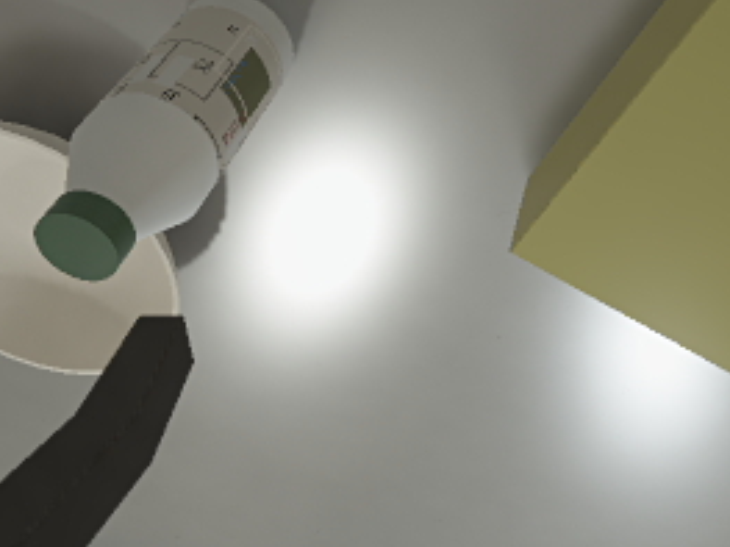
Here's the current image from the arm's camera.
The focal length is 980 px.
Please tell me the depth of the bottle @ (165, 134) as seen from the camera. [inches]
Roughly 14.3 in from the viewpoint.
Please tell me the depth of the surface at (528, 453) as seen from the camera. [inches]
Roughly 23.2 in from the viewpoint.
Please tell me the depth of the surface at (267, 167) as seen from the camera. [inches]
Roughly 19.5 in from the viewpoint.
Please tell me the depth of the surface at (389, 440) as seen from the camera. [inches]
Roughly 24.3 in from the viewpoint.
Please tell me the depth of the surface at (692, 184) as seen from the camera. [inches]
Roughly 14.4 in from the viewpoint.
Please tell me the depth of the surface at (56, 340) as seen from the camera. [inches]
Roughly 23.0 in from the viewpoint.
